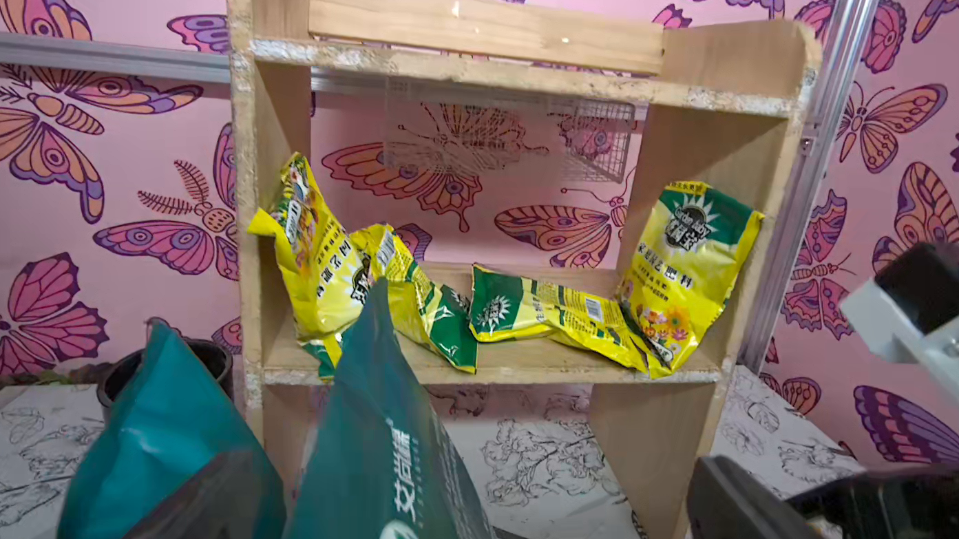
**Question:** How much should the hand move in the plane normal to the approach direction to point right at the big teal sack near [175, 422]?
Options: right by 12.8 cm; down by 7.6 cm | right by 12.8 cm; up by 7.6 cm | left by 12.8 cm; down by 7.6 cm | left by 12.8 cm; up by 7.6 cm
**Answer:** left by 12.8 cm; down by 7.6 cm

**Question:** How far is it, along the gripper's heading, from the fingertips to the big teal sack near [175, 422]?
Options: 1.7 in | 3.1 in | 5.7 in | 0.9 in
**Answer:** 3.1 in

